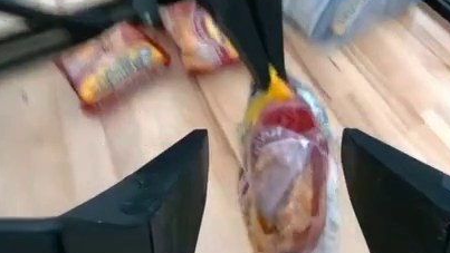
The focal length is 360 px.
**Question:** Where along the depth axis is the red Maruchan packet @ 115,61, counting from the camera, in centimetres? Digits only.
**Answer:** 49

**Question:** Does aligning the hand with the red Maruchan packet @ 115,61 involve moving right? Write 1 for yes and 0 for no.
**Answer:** 0

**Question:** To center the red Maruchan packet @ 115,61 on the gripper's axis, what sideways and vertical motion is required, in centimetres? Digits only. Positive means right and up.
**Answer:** (-19, -9)

